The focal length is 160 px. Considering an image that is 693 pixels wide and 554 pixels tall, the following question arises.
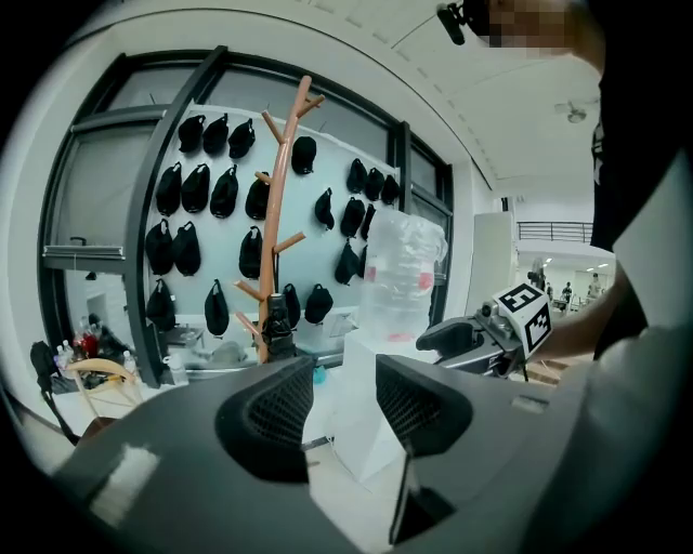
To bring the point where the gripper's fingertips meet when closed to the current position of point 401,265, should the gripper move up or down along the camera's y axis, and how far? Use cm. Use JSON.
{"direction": "up", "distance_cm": 8.6}

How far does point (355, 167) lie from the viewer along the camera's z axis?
3.391 feet

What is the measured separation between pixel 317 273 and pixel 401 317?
641mm

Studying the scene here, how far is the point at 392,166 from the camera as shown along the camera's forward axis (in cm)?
131.7

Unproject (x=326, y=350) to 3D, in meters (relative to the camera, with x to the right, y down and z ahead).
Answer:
(-0.151, 0.569, 1.183)

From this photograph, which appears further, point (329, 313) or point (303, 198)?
point (329, 313)

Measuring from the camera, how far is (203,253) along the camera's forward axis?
68.3 cm

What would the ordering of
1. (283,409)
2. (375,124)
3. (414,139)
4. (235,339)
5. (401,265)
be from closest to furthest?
(283,409) → (401,265) → (235,339) → (375,124) → (414,139)

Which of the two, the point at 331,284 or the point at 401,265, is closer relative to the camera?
the point at 401,265

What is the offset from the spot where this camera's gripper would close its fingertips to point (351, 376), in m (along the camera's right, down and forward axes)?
(0.013, 0.366, 0.511)

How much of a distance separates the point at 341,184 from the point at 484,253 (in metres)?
1.617

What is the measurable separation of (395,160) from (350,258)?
107.5 cm

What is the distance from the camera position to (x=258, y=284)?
84.9 centimetres

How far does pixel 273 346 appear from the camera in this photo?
0.329 meters

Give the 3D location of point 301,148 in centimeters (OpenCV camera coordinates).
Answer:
(-26.0, -74.4, 79.5)

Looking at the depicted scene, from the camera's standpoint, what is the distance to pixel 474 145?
4.440 feet

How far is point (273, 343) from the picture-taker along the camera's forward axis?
32.5cm

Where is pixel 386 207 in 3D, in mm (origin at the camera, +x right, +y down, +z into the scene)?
(327, -567, 1265)

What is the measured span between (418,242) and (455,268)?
160.7 cm

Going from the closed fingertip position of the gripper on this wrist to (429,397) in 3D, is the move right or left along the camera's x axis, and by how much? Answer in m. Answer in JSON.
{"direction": "right", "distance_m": 0.024}

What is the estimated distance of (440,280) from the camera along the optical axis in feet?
5.726

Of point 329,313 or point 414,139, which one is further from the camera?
point 414,139

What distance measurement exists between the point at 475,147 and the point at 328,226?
217.9 centimetres

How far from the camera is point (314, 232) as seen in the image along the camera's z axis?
39.00 inches

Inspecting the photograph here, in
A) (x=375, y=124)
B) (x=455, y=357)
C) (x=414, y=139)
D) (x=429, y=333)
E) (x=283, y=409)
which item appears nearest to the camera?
(x=283, y=409)

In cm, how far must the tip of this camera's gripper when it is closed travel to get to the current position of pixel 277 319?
27.8

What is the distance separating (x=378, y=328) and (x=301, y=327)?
0.660 meters
